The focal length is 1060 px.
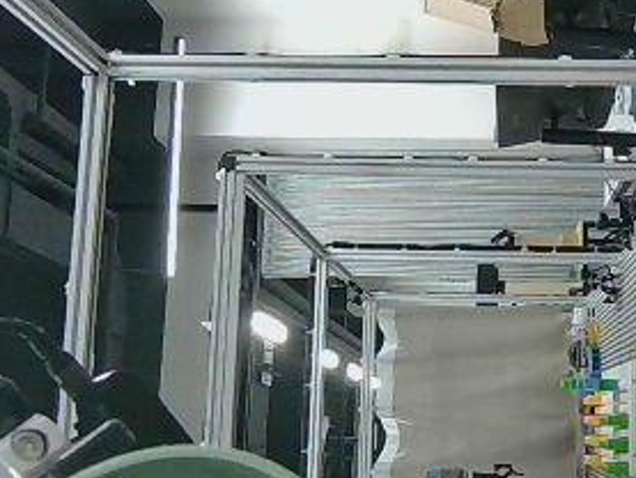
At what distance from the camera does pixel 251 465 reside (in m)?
0.243

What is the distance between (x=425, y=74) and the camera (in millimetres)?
1498

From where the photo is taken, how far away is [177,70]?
154.1 centimetres

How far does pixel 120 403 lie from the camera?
16.76 inches

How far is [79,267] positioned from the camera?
1487 mm

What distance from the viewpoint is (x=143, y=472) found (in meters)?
0.248
